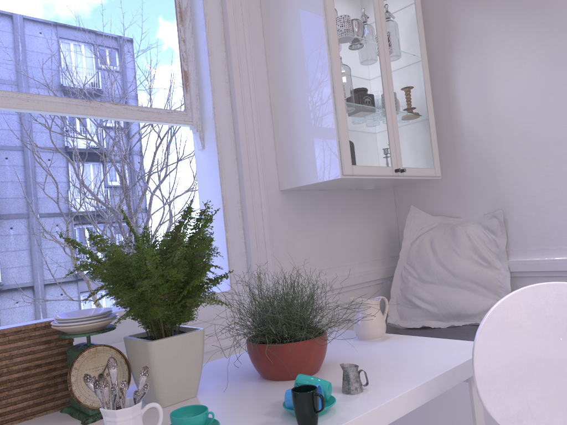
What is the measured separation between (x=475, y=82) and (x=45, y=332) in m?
2.32

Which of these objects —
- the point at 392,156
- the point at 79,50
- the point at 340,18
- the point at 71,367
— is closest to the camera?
the point at 71,367

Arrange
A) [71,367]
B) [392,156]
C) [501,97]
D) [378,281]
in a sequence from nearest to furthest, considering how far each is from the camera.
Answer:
[71,367] → [392,156] → [501,97] → [378,281]

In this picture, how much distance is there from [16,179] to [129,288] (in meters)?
4.09

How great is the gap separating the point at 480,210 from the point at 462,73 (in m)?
0.74

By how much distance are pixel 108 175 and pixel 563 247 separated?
4377mm

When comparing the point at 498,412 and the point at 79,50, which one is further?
the point at 79,50

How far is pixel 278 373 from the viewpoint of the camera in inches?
52.8

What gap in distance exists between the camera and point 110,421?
0.85 m

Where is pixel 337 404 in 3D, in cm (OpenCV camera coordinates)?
(12, 44, 113)

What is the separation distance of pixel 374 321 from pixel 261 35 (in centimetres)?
146

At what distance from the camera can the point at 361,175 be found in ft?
7.04

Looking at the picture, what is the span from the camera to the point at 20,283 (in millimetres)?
4568

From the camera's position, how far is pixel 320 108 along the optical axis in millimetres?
2133

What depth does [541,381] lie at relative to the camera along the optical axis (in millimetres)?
1134

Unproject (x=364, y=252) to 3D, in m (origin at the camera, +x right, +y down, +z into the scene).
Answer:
(0.45, 0.22, 2.73)

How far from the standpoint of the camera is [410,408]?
1168 mm

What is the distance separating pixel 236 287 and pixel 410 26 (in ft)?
5.28

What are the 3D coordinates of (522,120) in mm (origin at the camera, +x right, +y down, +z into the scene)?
(1182, -452, 2423)

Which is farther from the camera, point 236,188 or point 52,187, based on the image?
point 52,187

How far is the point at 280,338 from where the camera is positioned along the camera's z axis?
1.37m

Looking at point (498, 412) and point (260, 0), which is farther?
point (260, 0)

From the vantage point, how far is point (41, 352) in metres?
1.28
